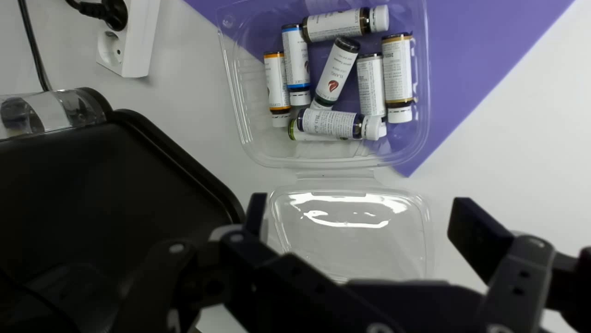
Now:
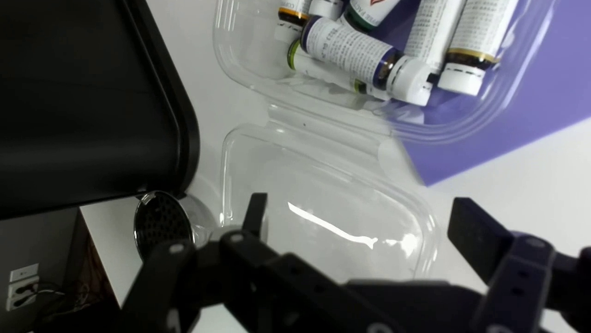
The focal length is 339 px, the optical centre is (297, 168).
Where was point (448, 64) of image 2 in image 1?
[389, 109]
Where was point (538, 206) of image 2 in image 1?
[472, 163]
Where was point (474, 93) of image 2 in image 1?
[410, 119]
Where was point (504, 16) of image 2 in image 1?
[407, 76]
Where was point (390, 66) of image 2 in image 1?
[360, 125]
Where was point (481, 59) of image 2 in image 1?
[405, 101]
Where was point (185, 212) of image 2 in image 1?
hidden
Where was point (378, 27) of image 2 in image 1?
[337, 100]
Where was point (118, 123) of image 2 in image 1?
[194, 223]
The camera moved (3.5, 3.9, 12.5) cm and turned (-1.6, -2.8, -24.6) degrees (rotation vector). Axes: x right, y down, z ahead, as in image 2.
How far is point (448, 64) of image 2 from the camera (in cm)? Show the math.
Match in image 1: (389, 109)
Lens distortion: small
Corrected for the turn = (389, 109) rotated by (1.6, 2.8, 24.6) degrees = (426, 147)
Shift in y = 147 − 64 = 83 px
Pixels from centre = 147 − 168 = -21 px
Depth = (focal length × move down − pixels from centre × move ahead) ÷ shift = (339 × 3.9 − (-21) × 12.5) ÷ 83 = (1322.1 − (-262.5)) ÷ 83 = 1584.6 ÷ 83 = 19.1 cm
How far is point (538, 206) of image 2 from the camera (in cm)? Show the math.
Match in image 1: (472, 163)
Lens distortion: small
Corrected for the turn = (472, 163) rotated by (1.6, 2.8, 24.6) degrees = (480, 232)
Shift in x = 480 − 538 = -58 px
Pixels from centre = 480 − 297 = 183 px
Depth = (focal length × move right − pixels from centre × move ahead) ÷ shift = (339 × 3.5 − 183 × 12.5) ÷ (-58) = (1186.5 − 2287.5) ÷ (-58) = -1101 ÷ (-58) = 19.0 cm
